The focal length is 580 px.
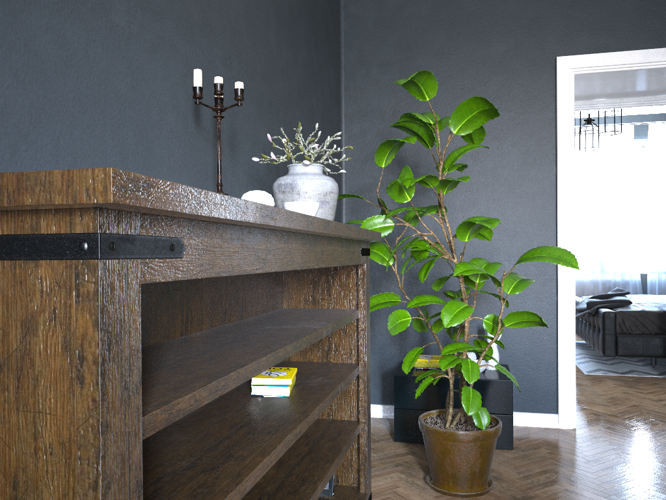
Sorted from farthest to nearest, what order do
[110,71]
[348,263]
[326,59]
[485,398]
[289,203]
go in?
[326,59] → [485,398] → [348,263] → [289,203] → [110,71]

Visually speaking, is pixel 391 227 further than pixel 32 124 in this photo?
Yes

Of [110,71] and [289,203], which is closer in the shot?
[110,71]

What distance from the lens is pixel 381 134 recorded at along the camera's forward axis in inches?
150

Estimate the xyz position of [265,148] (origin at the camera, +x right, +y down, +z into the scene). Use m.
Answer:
(-0.29, -0.47, 2.45)

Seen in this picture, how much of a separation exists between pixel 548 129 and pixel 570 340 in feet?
4.27

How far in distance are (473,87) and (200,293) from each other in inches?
103

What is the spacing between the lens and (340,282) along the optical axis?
2463mm

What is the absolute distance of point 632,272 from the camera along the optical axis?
24.8 ft

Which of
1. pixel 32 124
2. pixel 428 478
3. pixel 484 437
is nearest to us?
pixel 32 124

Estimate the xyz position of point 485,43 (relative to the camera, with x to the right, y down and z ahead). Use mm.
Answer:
(968, -1369, 3661)

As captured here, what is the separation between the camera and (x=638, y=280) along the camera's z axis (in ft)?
24.9

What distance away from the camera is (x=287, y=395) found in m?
1.88

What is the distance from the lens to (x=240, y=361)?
1.25 metres

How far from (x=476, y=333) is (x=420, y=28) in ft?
6.58

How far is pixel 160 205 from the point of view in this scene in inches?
28.4

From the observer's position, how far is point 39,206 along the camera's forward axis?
65 centimetres

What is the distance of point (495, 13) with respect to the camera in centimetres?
365

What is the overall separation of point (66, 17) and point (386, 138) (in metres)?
2.74

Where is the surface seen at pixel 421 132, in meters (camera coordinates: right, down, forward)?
(0.41, -0.59, 2.69)

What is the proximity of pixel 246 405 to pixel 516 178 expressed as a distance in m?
2.53

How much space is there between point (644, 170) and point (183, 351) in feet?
27.0

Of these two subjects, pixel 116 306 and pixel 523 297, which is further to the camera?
pixel 523 297
